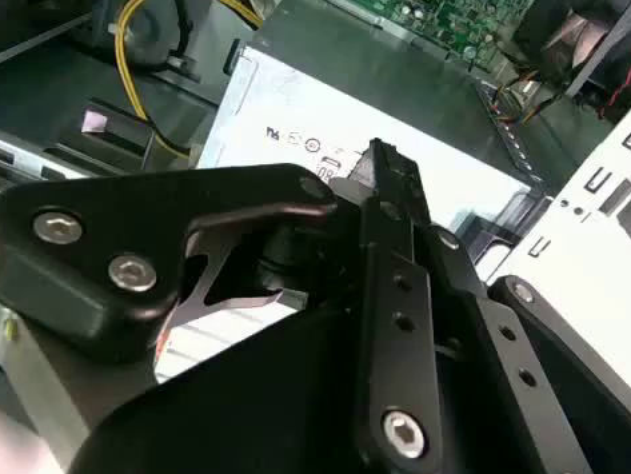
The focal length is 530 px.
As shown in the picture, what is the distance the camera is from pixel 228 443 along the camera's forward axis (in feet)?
0.210

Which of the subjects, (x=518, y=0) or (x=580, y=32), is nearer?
(x=580, y=32)

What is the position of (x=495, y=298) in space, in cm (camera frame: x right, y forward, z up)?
(4.1, 11.9, -1.4)

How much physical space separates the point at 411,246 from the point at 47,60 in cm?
29.0

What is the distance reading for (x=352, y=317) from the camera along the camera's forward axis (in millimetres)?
91

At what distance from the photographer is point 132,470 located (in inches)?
2.23

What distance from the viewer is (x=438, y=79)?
29.7 cm

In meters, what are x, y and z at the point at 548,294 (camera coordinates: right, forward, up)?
(0.203, 0.450, -0.050)

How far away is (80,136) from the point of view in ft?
0.757

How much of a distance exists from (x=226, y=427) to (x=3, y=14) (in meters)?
0.260

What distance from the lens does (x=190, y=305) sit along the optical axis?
0.102 meters

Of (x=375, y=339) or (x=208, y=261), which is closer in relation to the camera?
(x=375, y=339)

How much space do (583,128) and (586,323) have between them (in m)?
0.284

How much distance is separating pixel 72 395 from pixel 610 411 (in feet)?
0.290

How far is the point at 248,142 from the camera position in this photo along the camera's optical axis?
222 millimetres

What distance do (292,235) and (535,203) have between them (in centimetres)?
15.1

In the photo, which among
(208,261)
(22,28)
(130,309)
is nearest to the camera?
(130,309)

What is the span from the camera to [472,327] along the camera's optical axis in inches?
3.75

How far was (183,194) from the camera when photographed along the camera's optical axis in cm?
9.8

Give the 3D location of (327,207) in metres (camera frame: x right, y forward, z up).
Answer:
(0.003, 0.116, 0.006)

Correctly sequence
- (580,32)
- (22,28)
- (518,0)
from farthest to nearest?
(518,0) → (22,28) → (580,32)

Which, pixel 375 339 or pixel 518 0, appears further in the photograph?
pixel 518 0

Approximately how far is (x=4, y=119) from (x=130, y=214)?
0.708 ft
